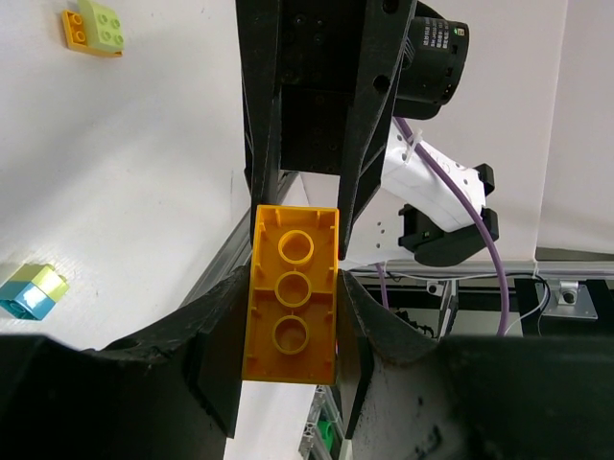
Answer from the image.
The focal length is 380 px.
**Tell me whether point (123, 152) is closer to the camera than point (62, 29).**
no

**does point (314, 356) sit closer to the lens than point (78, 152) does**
yes

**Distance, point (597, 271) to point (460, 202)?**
68.0 cm

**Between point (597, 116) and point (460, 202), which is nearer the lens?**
point (460, 202)

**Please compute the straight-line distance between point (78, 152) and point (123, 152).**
6.0 cm

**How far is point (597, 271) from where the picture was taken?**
85.1 cm

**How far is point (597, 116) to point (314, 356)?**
79.4 cm

